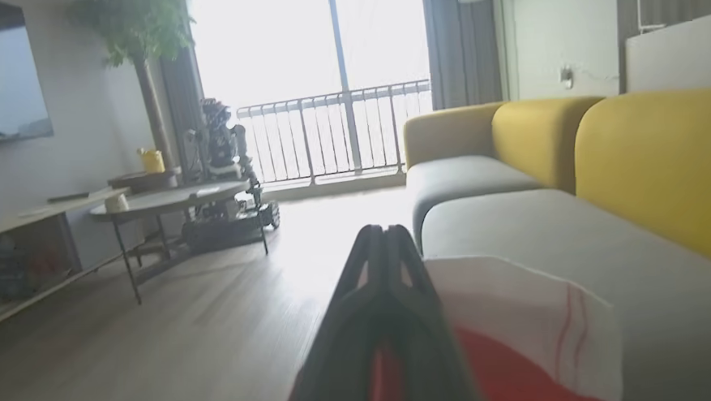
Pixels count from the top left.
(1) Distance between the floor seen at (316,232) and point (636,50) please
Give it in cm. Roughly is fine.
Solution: 202 centimeters
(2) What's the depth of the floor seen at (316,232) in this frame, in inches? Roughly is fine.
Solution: 107 inches
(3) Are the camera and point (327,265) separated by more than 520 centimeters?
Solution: no
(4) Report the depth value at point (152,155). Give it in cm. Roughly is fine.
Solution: 282 centimeters
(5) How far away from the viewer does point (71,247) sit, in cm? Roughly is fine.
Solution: 205 centimeters
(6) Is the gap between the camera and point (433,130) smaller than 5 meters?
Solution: yes
